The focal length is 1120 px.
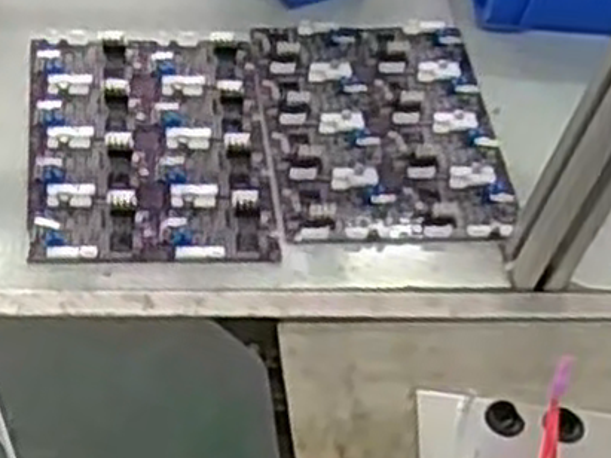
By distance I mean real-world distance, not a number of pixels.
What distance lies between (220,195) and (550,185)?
23.7cm

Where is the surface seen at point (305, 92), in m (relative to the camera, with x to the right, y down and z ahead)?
(-0.001, -0.113, 0.948)

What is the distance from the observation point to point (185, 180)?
862 millimetres

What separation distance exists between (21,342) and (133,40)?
316 millimetres

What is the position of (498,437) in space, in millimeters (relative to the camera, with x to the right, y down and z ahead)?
(120, 131, 724)

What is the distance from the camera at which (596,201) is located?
78.9cm

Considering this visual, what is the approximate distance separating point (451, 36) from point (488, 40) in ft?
0.14

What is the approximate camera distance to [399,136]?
0.93 m

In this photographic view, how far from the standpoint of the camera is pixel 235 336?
802 mm

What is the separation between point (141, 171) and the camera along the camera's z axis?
86.2 cm

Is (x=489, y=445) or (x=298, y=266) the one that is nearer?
(x=489, y=445)

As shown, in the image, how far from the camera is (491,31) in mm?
1049

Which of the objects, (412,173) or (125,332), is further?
(412,173)

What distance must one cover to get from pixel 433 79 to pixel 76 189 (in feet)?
1.08

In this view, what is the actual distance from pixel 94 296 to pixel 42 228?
0.07 metres

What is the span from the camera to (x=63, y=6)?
3.210 feet

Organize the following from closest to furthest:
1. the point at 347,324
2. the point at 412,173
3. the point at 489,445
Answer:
the point at 489,445
the point at 347,324
the point at 412,173

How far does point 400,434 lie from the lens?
763 millimetres

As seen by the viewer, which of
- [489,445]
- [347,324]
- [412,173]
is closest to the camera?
[489,445]

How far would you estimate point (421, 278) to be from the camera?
858mm

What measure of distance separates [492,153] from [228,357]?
30.5 centimetres

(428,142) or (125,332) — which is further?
(428,142)

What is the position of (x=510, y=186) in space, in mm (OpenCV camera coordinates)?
(159, -33, 918)
